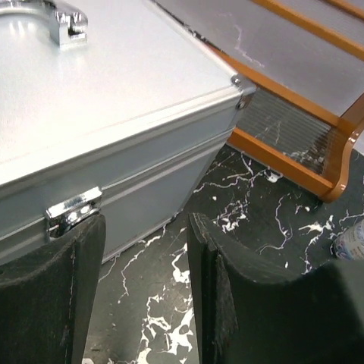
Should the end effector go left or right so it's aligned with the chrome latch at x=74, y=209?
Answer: left
